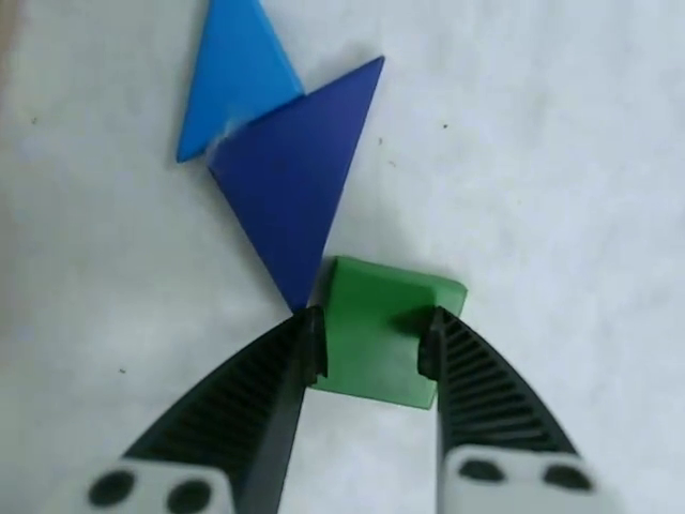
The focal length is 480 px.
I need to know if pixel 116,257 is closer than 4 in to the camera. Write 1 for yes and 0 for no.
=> 0
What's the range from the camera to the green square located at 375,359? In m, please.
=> 0.127 m
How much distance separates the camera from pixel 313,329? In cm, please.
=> 11.5 cm
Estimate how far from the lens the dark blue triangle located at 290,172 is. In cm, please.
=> 11.4 cm
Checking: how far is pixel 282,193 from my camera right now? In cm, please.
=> 11.5 cm
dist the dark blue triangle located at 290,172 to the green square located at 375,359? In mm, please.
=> 53 mm
